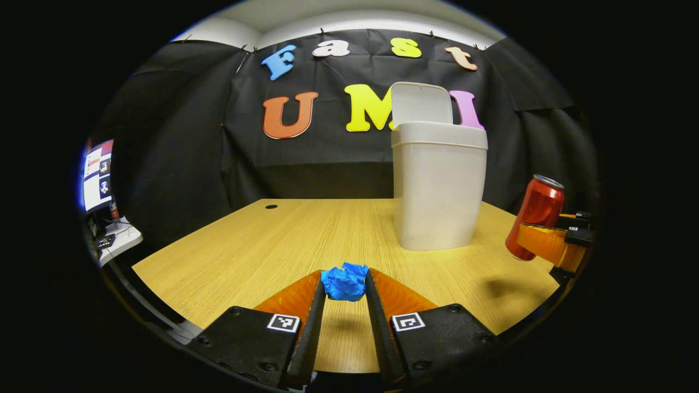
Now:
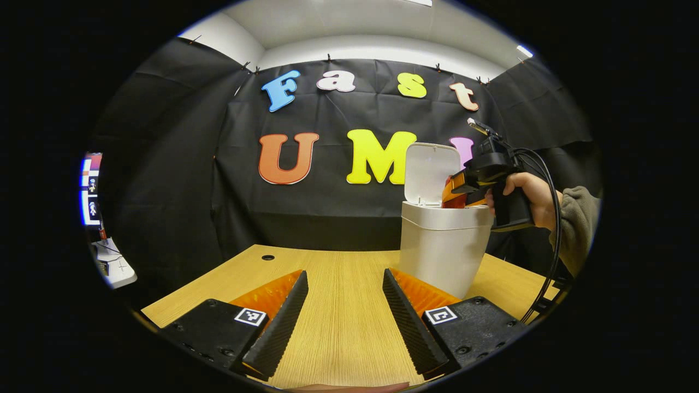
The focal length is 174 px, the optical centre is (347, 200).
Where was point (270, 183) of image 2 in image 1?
[274, 139]
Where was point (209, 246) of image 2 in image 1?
[220, 206]
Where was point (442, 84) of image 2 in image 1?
[437, 48]
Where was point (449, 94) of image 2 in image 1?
[445, 55]
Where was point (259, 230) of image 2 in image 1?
[265, 183]
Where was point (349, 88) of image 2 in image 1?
[343, 53]
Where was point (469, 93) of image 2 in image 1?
[466, 55]
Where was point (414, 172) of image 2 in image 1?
[401, 106]
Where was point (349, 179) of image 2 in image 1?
[349, 127]
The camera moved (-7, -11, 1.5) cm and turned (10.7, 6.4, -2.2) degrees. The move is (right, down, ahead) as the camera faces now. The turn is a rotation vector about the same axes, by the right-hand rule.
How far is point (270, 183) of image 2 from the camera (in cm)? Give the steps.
Same point in image 1: (274, 139)
Lens distortion: too large to triangulate
Depth ≈ 68.4 cm
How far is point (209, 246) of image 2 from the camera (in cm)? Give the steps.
Same point in image 1: (220, 206)
Lens distortion: too large to triangulate
Depth ≈ 59.1 cm
